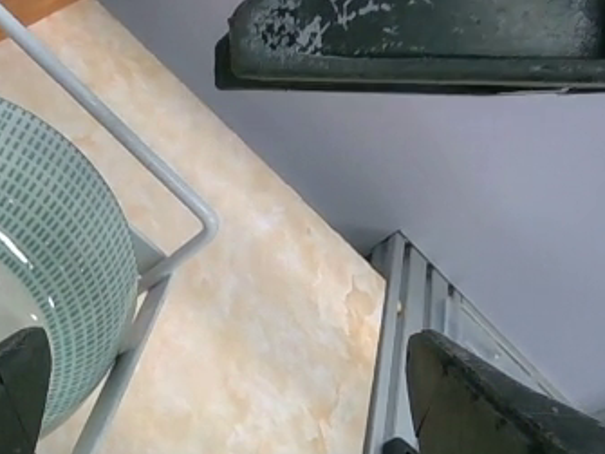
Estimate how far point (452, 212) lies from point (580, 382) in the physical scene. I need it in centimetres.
22.9 centimetres.
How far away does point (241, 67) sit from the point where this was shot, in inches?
5.1 inches.
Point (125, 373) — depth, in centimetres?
20.3 centimetres.
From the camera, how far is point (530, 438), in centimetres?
9.1 centimetres.
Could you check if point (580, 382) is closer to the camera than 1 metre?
Yes.
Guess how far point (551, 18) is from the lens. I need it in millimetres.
135 millimetres.
